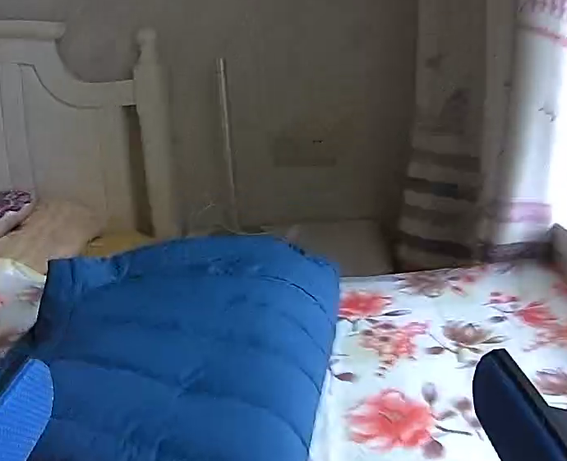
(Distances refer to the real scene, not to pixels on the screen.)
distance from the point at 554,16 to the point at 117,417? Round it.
60 cm
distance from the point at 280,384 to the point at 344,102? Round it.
106 cm
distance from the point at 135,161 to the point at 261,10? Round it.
52 cm
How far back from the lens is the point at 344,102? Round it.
126 cm
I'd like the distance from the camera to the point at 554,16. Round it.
50 cm
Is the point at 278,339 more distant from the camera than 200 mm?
yes
